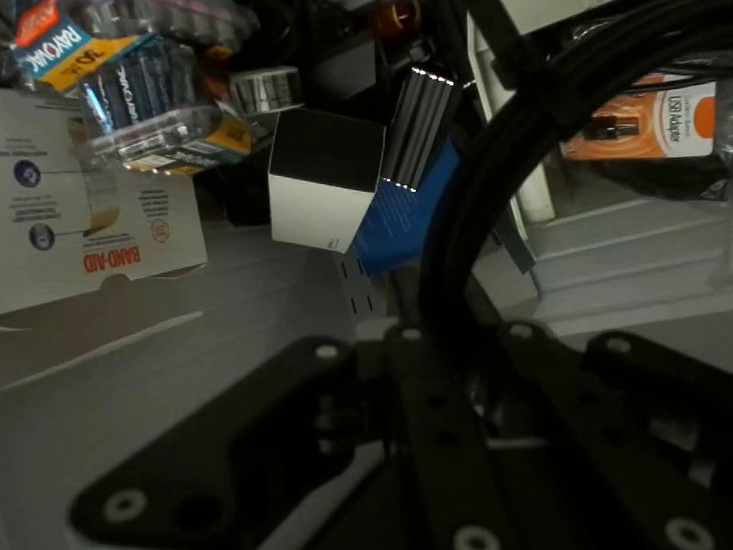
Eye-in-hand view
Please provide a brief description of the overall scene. The photograph shows a dimly lit, cluttered collection of small household and electronic items beside pale surfaces. Packaged goods, boxes and dark cables are gathered towards the top of the view. The dark mechanical parts of a gripper occupy much of the lower portion.
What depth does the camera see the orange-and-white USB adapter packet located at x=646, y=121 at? roughly 0.385 meters
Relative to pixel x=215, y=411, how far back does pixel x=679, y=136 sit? roughly 0.283 meters
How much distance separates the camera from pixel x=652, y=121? roughly 0.383 meters
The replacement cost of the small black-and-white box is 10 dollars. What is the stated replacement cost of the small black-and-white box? 10 dollars
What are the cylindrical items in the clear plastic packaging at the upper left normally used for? Powering electronic devices
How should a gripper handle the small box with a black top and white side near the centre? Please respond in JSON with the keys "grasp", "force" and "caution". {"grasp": "Hold the box by two opposite sides", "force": "gentle", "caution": "Avoid crushing the box or disturbing the items around it"}
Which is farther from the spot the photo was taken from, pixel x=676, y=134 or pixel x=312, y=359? pixel x=676, y=134
